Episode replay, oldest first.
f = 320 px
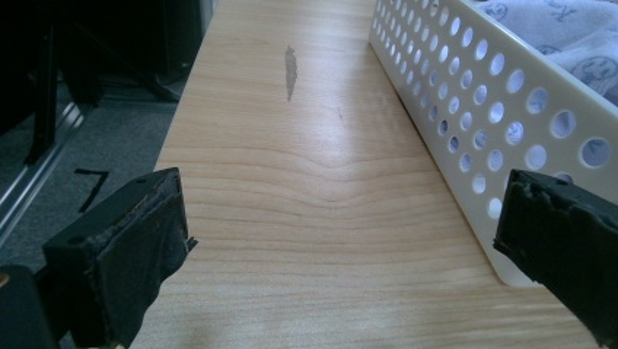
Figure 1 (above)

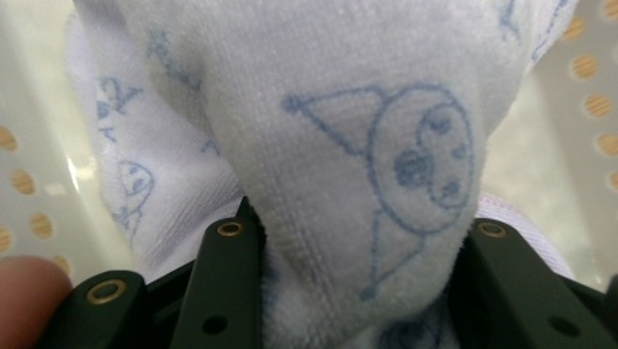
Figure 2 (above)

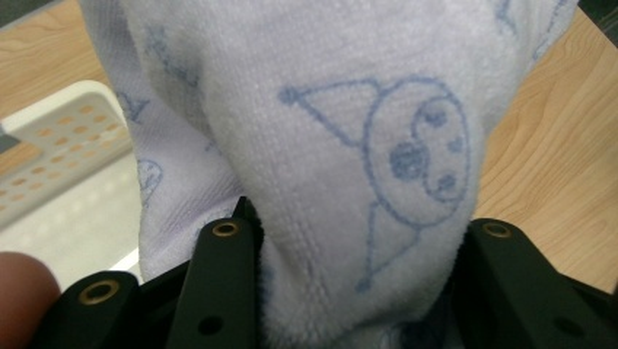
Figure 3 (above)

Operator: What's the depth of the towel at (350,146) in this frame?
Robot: approximately 5.6 cm
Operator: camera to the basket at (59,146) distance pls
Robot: approximately 22.7 cm
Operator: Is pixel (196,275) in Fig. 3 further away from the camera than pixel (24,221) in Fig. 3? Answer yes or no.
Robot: no
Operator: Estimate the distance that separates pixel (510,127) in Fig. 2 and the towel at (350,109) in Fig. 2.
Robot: approximately 11.3 cm
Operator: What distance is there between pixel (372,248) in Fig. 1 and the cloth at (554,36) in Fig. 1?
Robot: approximately 17.7 cm
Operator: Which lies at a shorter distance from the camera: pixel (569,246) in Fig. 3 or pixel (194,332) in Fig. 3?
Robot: pixel (194,332) in Fig. 3
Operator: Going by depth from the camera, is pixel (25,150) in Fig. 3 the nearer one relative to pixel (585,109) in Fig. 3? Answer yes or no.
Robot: yes
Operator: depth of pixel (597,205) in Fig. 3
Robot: approximately 30.8 cm
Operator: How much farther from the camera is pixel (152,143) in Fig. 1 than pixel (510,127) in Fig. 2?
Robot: 97.3 cm
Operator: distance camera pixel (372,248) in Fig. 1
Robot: approximately 14.1 cm
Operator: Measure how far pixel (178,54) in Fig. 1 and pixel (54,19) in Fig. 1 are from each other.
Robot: approximately 40.5 cm
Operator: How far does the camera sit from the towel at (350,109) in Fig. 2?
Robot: approximately 5.6 cm
